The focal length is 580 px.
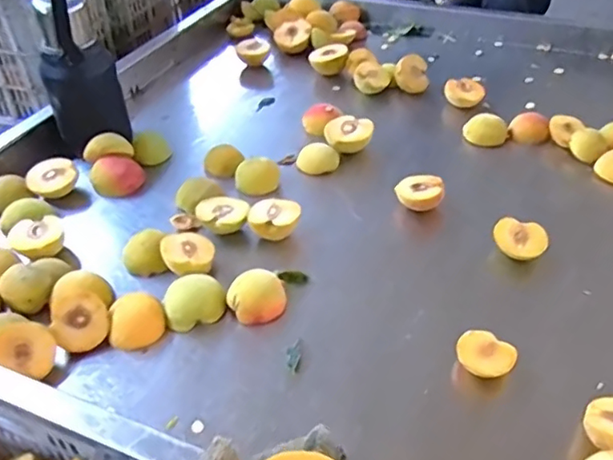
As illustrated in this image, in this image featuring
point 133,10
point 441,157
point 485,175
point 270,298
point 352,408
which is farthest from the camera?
point 133,10

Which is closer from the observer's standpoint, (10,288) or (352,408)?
(352,408)

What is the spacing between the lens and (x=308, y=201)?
2.620 ft

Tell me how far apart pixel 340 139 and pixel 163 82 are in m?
0.45

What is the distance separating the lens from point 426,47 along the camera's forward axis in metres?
1.16

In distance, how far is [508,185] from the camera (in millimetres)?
768

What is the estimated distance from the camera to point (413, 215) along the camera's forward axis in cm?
75.0

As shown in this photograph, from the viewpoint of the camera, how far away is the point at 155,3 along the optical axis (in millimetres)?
1445

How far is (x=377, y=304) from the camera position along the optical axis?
64.1 centimetres

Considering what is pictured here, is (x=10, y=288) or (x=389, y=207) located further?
(x=389, y=207)

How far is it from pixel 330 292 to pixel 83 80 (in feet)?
1.58

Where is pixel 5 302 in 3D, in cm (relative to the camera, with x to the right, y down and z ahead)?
(-32.8, 7.9, 64.0)

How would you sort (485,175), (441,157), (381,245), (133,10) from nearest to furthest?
1. (381,245)
2. (485,175)
3. (441,157)
4. (133,10)

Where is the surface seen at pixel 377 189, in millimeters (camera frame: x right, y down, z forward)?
(100, -56, 807)

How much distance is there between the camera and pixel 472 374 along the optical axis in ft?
1.84

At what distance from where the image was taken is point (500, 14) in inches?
45.50

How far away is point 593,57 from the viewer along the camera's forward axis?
3.554ft

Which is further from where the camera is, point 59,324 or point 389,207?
point 389,207

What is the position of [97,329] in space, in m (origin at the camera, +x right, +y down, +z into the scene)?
(-0.215, 0.103, 0.603)

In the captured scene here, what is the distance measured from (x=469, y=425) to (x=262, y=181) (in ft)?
1.40

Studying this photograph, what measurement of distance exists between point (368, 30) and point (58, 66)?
25.30 inches

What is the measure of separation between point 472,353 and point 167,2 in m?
1.27

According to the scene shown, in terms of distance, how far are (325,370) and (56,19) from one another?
0.57 meters
